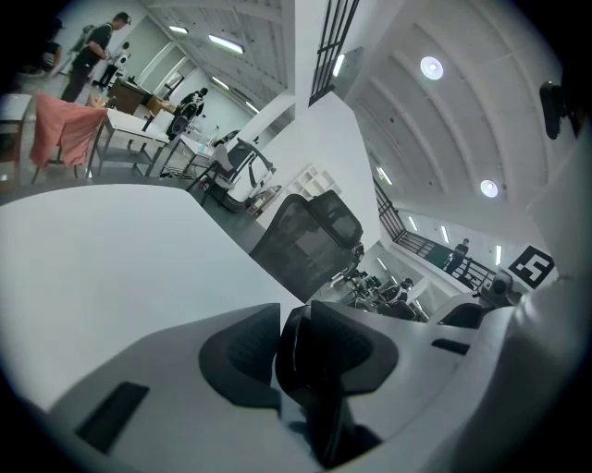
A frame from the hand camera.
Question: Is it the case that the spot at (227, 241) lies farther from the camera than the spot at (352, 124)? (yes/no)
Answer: No

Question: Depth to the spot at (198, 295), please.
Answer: 0.7 feet

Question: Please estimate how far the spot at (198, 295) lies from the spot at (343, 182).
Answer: 12.3 feet

